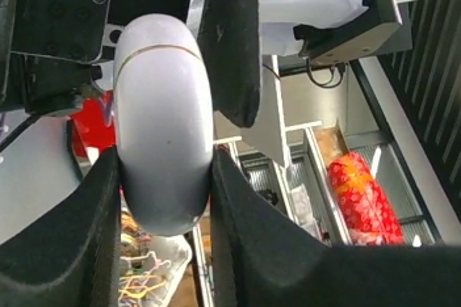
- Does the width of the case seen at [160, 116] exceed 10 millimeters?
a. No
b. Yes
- b
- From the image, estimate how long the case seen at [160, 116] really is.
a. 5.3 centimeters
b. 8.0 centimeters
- a
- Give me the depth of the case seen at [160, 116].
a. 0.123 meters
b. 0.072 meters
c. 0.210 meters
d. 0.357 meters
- a
